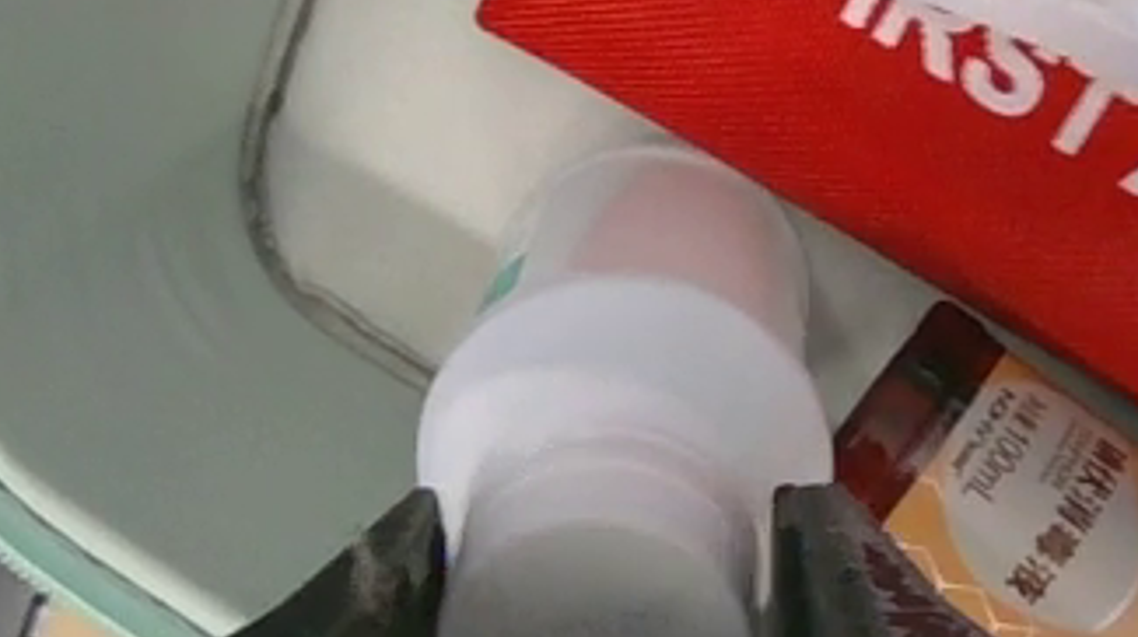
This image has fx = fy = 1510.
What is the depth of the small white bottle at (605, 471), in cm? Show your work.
True size ≈ 3.8 cm
Edges: (437, 493), (826, 443)
Size in the image = √((826 - 437)² + (493 - 443)²) = 392 px
Depth = focal length · true size / size in the image = 1510 · 3.8 / 392 = 14.6 cm
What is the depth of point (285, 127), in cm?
24.7
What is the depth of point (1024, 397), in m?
0.189
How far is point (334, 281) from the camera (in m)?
0.251
